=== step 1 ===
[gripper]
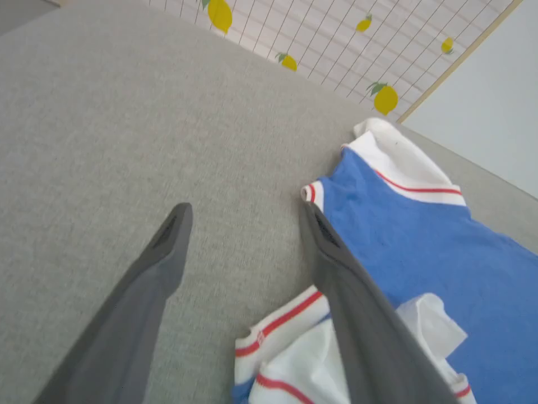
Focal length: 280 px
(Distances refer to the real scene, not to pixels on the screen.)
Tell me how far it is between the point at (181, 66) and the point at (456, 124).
116.3 centimeters
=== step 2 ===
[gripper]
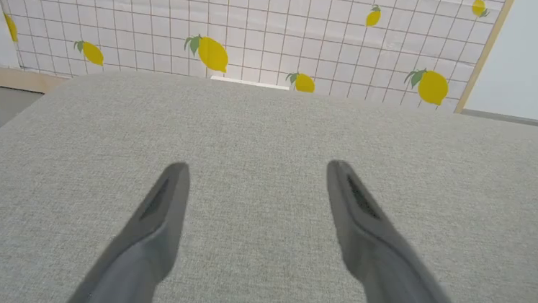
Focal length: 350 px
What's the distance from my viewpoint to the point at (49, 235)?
22.0 centimeters
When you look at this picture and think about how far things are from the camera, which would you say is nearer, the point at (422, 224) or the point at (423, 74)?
the point at (422, 224)
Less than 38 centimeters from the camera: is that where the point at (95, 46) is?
no
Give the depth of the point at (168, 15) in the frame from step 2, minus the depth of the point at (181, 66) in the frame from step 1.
56.3 centimeters
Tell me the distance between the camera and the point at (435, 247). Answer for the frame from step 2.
24.7 centimeters
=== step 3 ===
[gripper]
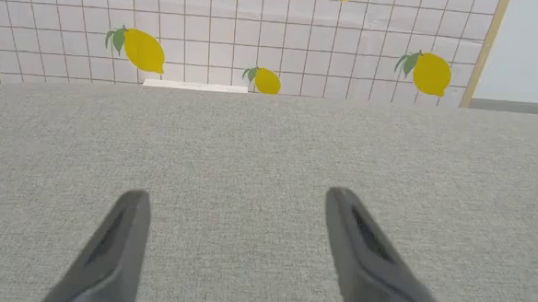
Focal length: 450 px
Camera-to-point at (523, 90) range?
115.2 centimeters
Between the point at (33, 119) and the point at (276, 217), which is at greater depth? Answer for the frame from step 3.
the point at (33, 119)
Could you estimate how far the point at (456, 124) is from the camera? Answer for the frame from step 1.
111.1 centimeters
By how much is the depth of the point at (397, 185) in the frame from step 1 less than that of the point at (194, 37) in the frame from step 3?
55.1 centimeters
